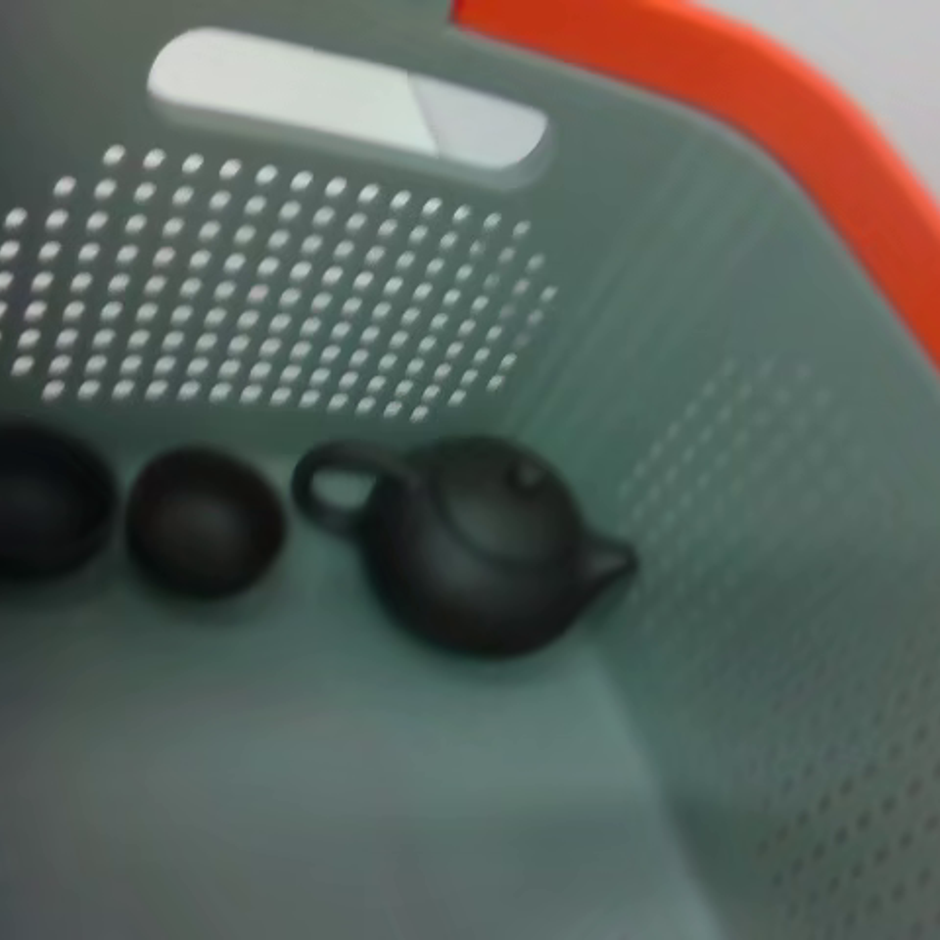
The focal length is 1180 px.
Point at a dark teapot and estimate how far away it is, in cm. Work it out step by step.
Location: (463, 549)
Edge pixels: (384, 450), (563, 634)
Apparent size = sqrt((563 - 384)^2 + (634 - 450)^2) = 257 px
Physical size: about 8.5 cm
Depth = focal length * physical size / apparent size = 1180 * 8.5 / 257 = 39.0 cm
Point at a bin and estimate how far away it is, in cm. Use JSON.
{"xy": [267, 275], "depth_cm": 34.7}
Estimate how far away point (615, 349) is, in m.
0.40
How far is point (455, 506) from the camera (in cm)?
37.3
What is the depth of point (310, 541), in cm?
40.1
